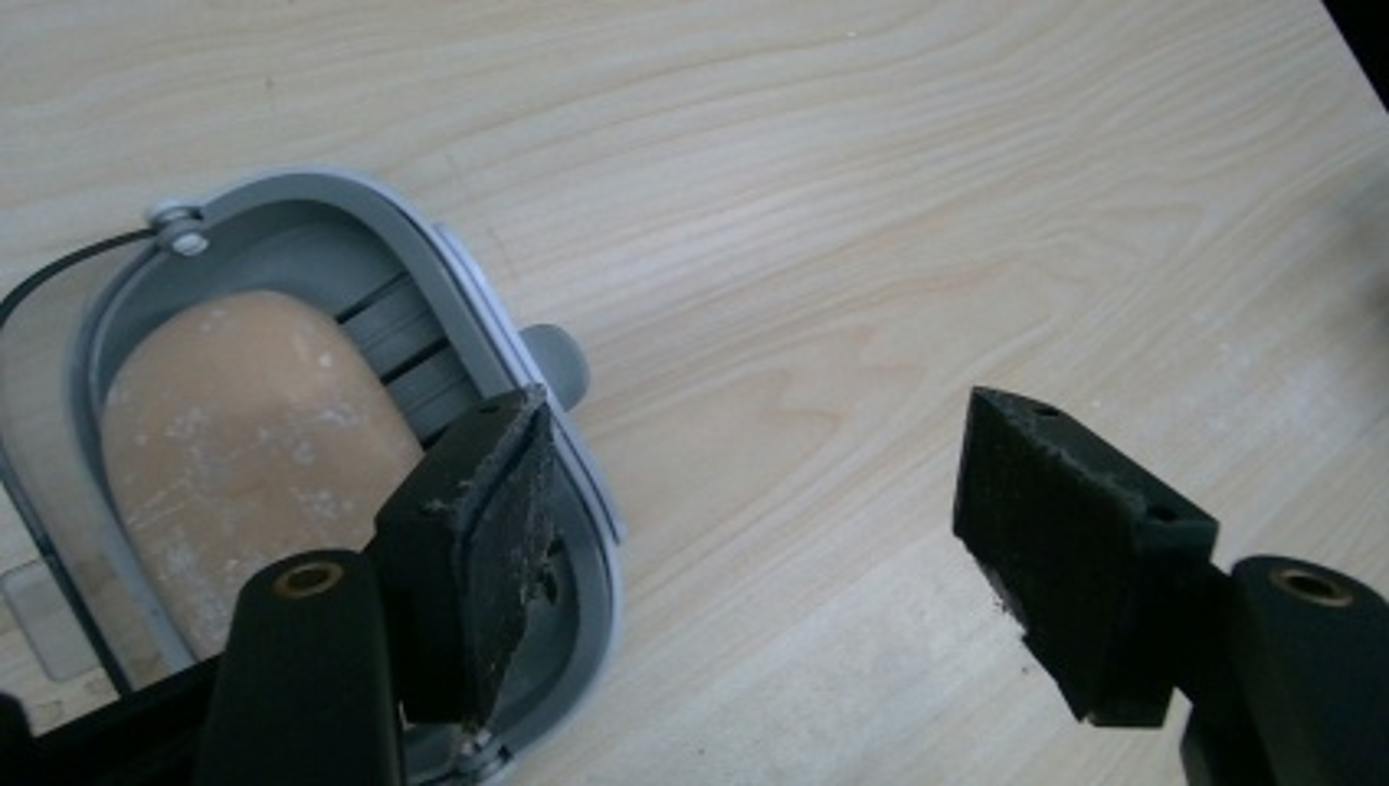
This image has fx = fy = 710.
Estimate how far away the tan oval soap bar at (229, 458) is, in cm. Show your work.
Physical span ≈ 5.1 cm
Opposite edges: (129, 533), (361, 362)
Apparent span = √((361 - 129)² + (533 - 362)²) = 288 px
Distance from the camera = focal length × physical span / apparent span = 710 × 5.1 / 288 = 12.6 cm
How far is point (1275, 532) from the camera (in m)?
0.303
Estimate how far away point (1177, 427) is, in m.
0.297
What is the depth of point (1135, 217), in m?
0.320
